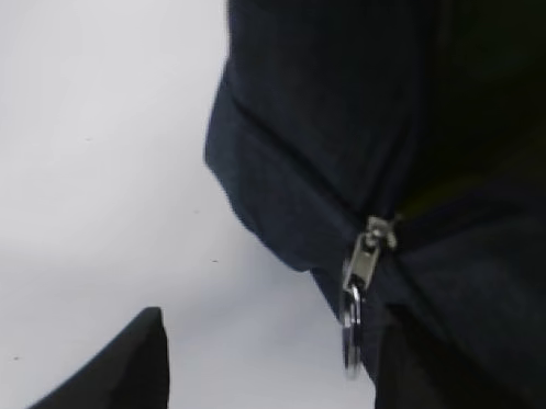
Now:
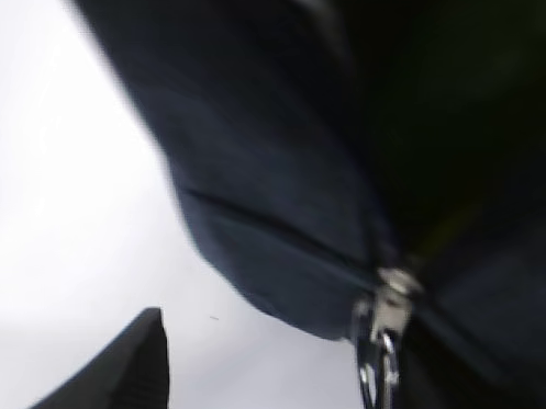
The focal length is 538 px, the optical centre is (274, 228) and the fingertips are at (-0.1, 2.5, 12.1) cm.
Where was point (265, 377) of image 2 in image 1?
[258, 322]
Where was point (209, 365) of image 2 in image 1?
[205, 306]
